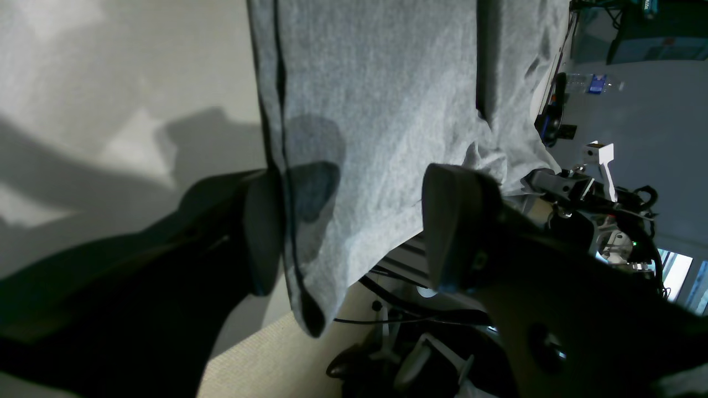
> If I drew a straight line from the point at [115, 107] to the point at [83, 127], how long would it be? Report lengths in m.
0.008 metres.
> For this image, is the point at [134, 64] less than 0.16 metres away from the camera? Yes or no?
Yes.
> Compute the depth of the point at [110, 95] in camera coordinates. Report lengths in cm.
7.2 centimetres.
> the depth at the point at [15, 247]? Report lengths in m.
0.070 metres.
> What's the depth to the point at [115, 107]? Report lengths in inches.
2.9 inches.
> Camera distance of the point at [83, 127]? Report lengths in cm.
7.1 centimetres.
